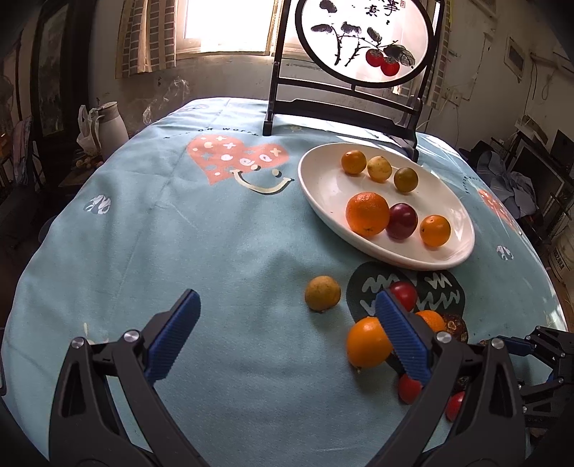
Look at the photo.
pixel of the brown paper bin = not in view
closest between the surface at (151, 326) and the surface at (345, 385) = the surface at (151, 326)
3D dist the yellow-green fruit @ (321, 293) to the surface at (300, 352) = 0.046 meters
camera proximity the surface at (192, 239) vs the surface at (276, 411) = the surface at (276, 411)
